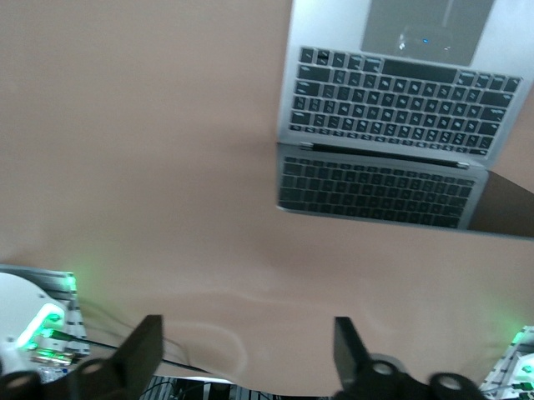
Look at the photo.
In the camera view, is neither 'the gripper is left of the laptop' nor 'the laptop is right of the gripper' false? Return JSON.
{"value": "yes"}
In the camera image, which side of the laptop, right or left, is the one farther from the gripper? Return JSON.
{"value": "right"}
